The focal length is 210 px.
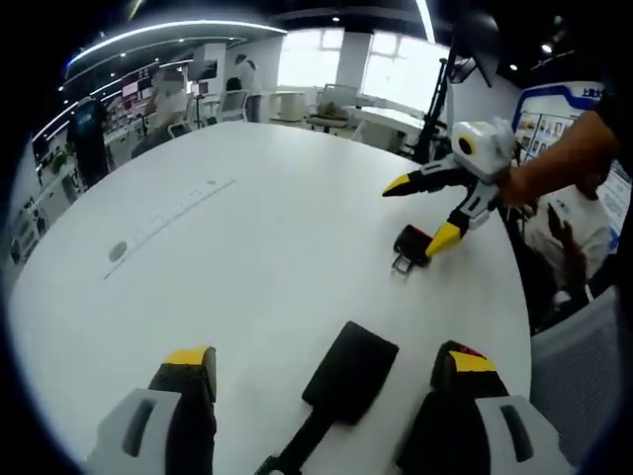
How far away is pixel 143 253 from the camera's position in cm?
20.0

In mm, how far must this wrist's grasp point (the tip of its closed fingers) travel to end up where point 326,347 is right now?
56

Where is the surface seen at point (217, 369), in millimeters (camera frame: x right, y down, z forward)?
(-88, 93, 137)

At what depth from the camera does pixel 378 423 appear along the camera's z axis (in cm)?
12.4

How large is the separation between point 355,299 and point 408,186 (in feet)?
0.603

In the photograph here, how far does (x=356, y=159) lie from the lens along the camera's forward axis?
1.672ft

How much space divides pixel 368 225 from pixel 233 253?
189 millimetres

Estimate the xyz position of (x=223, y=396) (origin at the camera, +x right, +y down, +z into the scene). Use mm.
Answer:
(-79, 109, 122)

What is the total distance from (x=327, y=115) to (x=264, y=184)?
3.163m

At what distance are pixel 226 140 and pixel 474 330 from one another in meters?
0.759

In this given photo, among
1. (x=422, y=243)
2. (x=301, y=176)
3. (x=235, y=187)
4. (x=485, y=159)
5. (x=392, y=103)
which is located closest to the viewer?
(x=485, y=159)

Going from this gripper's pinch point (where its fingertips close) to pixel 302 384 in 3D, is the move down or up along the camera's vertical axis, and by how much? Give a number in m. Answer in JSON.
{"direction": "down", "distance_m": 0.042}

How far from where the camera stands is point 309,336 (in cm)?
17.3

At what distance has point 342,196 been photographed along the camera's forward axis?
35.2 centimetres

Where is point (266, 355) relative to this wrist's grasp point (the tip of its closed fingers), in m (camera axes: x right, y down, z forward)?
(-0.052, 0.024, 0.039)

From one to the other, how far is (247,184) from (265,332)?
0.893ft

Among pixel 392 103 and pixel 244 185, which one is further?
pixel 392 103

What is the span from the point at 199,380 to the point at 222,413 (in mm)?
92

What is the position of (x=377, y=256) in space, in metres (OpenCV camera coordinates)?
(0.065, 0.001, 0.256)

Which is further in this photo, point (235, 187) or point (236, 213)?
point (235, 187)

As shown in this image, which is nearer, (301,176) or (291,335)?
(291,335)

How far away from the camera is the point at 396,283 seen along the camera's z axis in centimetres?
23.0

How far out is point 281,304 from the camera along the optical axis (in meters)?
0.192

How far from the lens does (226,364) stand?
0.465 ft

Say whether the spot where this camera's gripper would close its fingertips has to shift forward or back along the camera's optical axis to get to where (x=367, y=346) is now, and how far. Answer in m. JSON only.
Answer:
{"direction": "forward", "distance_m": 0.028}

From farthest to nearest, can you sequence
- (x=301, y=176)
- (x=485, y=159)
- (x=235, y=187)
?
(x=301, y=176), (x=235, y=187), (x=485, y=159)

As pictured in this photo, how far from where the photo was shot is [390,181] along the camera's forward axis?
438 millimetres
